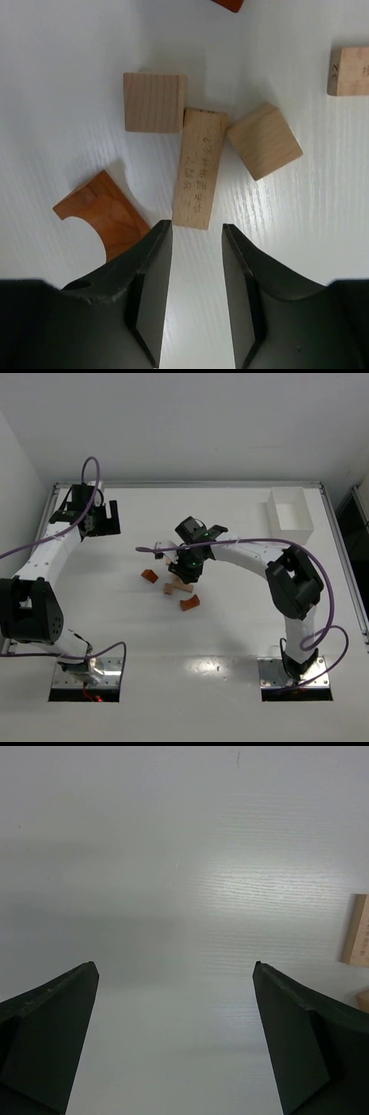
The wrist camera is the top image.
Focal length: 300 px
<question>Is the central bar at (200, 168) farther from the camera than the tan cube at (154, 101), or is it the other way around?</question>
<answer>central bar</answer>
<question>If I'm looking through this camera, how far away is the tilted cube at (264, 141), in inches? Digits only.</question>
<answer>6.2</answer>
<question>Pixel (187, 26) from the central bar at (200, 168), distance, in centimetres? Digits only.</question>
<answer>8.1</answer>
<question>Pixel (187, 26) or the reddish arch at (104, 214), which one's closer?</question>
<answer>pixel (187, 26)</answer>
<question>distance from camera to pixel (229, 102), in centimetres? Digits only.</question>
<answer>18.1</answer>
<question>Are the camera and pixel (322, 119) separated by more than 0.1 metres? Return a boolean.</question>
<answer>true</answer>
